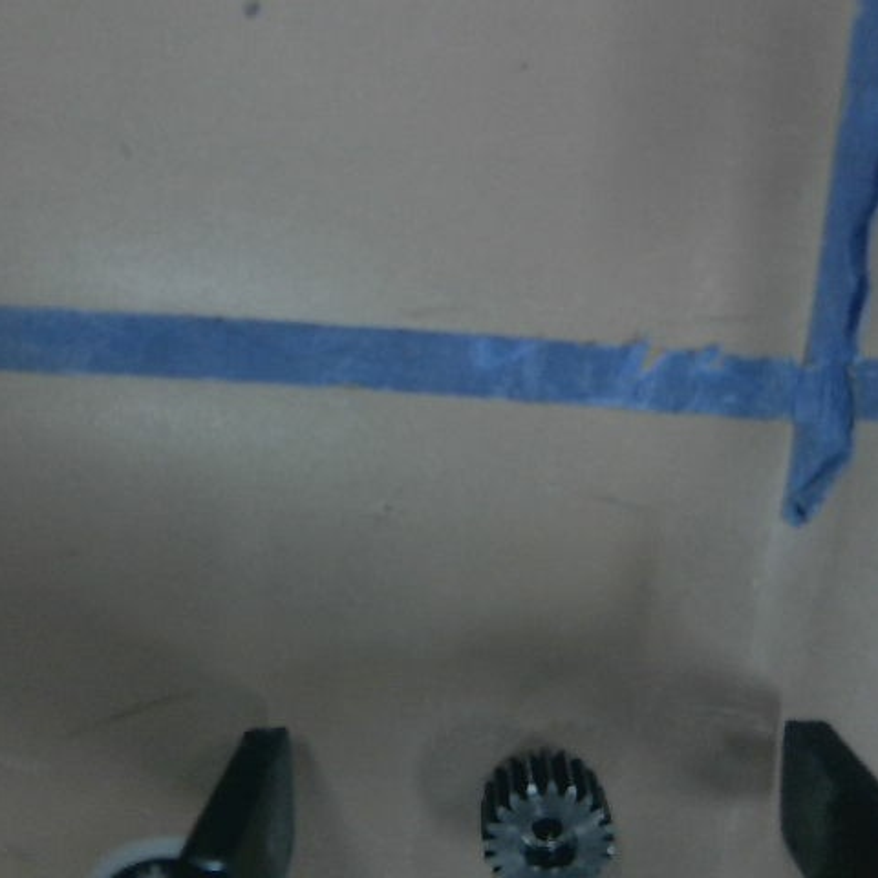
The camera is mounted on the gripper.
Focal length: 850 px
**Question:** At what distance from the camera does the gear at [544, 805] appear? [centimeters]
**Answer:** 14 centimetres.

